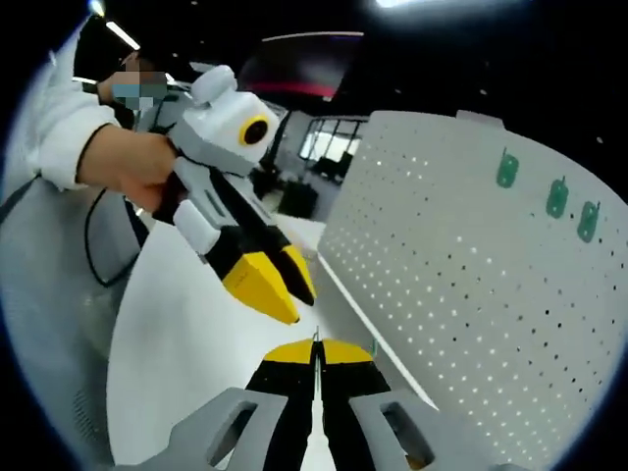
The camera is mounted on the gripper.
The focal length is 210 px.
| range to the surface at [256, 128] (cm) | 14 |
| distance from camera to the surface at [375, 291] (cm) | 34 |
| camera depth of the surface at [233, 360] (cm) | 20 |
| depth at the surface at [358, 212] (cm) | 40 |
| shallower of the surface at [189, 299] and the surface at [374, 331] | surface at [189, 299] |
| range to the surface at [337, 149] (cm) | 497 |
